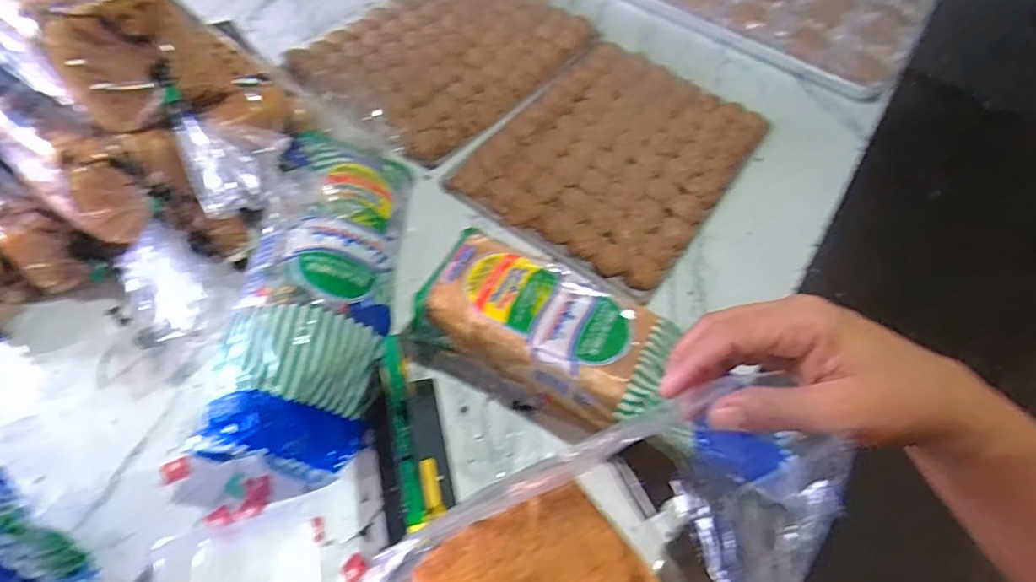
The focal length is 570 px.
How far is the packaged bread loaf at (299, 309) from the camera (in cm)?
59.9
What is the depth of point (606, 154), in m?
0.812
